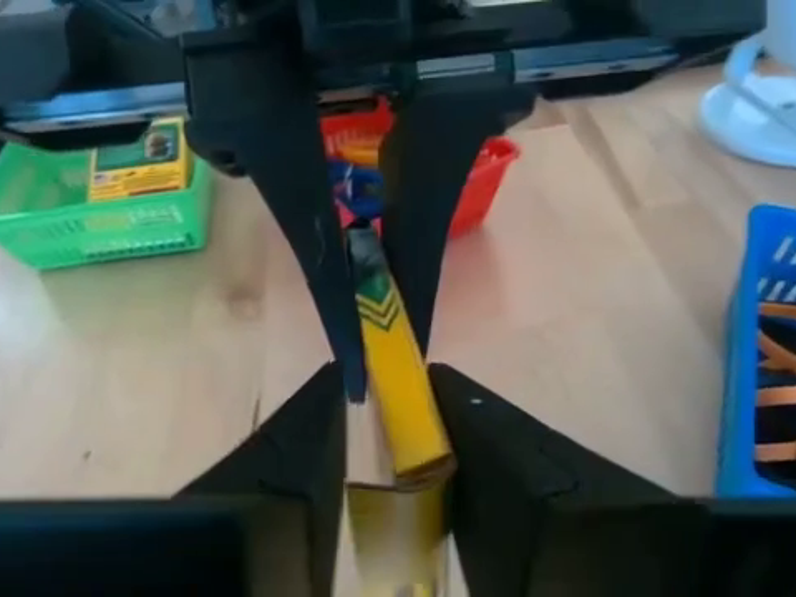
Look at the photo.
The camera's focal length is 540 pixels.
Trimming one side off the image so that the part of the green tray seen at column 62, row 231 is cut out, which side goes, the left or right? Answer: left
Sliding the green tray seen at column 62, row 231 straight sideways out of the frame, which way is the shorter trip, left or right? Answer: left
